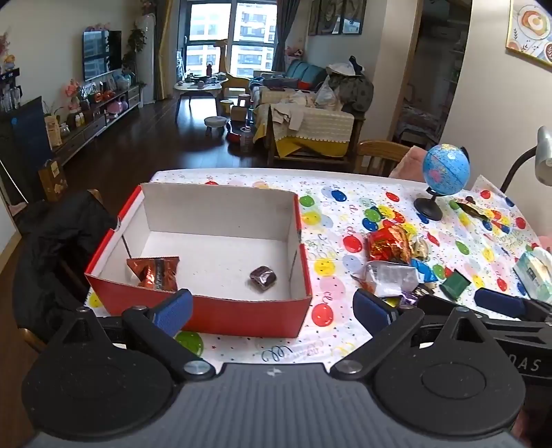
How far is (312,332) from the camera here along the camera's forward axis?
1.152ft

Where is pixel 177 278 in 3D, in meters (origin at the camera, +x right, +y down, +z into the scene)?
(-0.156, 0.079, 0.394)

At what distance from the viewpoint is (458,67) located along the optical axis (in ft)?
6.705

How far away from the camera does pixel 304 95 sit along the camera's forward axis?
2141 mm

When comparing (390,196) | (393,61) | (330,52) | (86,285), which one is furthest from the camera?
(330,52)

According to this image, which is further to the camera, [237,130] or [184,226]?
[237,130]

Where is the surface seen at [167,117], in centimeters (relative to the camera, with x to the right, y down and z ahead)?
(-154.9, -163.6, 326.5)

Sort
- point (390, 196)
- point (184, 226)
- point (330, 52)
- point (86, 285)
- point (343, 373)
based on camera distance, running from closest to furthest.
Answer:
1. point (343, 373)
2. point (184, 226)
3. point (86, 285)
4. point (390, 196)
5. point (330, 52)

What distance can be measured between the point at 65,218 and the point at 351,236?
0.644 m

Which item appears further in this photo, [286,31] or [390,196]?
[286,31]

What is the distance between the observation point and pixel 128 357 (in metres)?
0.057

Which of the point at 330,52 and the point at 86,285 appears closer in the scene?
the point at 86,285

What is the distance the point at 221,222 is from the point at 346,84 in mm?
2030

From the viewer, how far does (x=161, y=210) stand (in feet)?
1.436

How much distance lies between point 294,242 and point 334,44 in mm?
3174

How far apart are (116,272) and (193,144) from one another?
257.1cm

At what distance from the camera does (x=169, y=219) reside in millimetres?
451

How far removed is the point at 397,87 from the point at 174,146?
2.292m

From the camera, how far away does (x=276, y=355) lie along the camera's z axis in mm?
319

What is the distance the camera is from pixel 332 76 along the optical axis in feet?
6.757

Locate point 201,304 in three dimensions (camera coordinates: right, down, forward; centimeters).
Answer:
(-8.0, 8.3, 27.3)

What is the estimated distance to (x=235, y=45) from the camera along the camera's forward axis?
3866mm

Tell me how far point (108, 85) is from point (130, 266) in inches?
156.20
